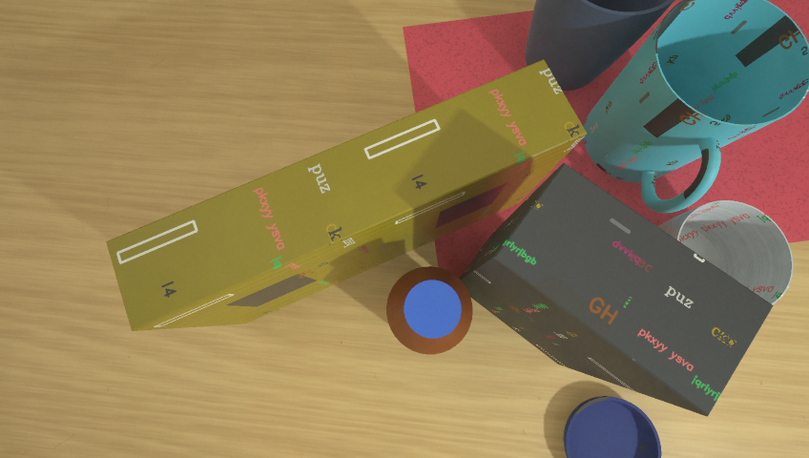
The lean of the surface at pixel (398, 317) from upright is 28°.
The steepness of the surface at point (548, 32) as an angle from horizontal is 85°.
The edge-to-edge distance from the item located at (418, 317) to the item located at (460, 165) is 2.4 cm.
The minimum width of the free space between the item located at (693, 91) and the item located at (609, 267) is 7.5 cm.
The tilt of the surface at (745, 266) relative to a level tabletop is 85°.
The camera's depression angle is 78°.
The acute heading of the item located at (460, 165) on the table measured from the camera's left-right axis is 24°.
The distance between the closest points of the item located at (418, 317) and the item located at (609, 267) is 0.6 cm.
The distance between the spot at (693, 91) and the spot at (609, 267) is 25.9 cm.
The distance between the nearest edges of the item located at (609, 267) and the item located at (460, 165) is 1.5 cm.
